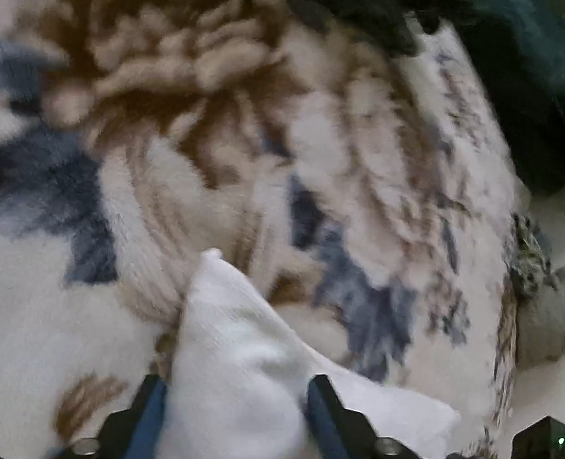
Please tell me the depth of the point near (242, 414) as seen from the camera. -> about 10.0 cm
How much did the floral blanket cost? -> Can't tell from the photo.
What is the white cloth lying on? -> The white cloth is lying on a fuzzy blanket with a floral pattern.
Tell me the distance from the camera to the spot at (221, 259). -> about 13.7 cm
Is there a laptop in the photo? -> No, there isn't one.
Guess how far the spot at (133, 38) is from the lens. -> about 12.4 cm
